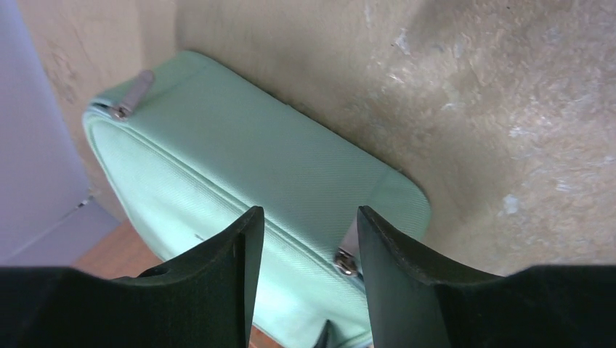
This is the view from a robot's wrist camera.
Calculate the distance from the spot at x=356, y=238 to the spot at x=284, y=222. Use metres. 0.042 m.
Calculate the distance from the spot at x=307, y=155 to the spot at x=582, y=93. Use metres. 0.144 m.
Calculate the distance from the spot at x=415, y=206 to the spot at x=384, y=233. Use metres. 0.119 m.
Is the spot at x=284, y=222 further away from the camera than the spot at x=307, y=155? No.
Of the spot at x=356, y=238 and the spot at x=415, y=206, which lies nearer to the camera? The spot at x=356, y=238.
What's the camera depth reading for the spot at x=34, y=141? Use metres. 0.579 m.
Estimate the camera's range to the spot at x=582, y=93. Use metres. 0.139 m.
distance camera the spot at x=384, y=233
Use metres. 0.105 m.
